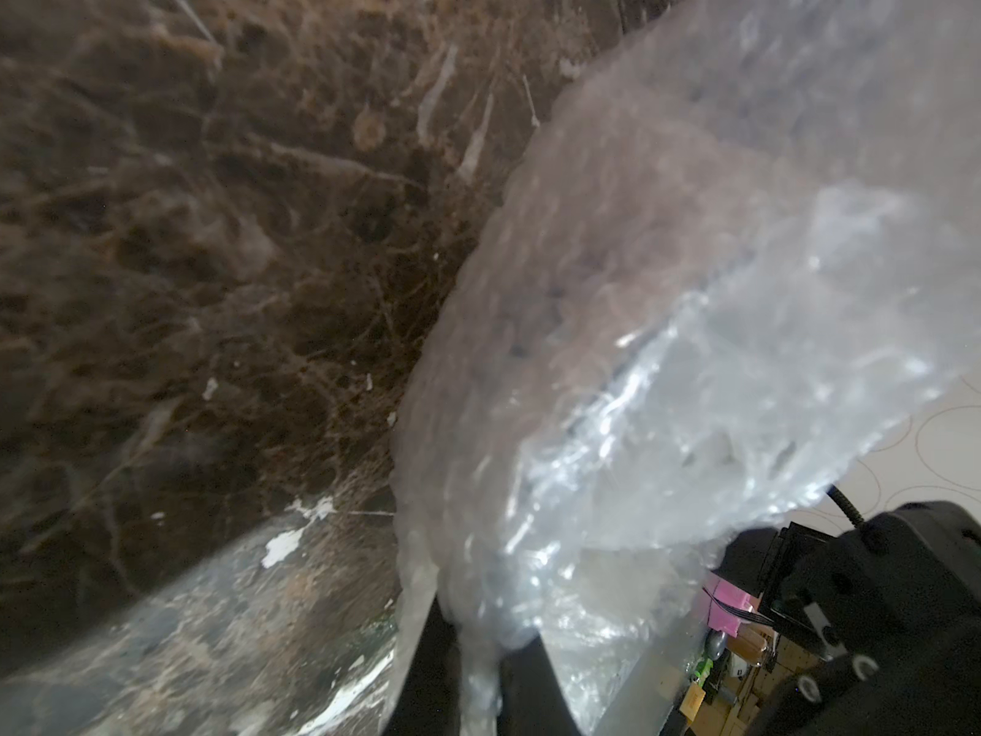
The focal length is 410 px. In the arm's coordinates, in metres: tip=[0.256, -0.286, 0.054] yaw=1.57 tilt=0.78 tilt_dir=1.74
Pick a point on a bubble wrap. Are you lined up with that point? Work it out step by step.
Bubble wrap: pixel (844, 221)
Spot straight below the gripper: (378, 511)
Offset right in the image: about 0.012 m
Offset up in the image: about 0.079 m
Image right, in the arm's axes = (cos(yaw), sin(yaw)) = (cos(1.57), sin(1.57)) = (0.001, 1.000)
Image up, in the arm's axes = (-sin(yaw), cos(yaw)) = (-1.000, 0.001)
Move = offset right * image right + offset up * image up = 0.012 * (0.001, 1.000) + 0.079 * (-1.000, 0.001) = (-0.079, 0.012) m
Target = tip + move = (0.256, -0.286) + (-0.079, 0.012) = (0.177, -0.274) m
Length of the move = sqrt((-0.079)^2 + 0.012^2) = 0.080 m
Lined up (within 0.02 m)? 0.080 >= 0.02, so no
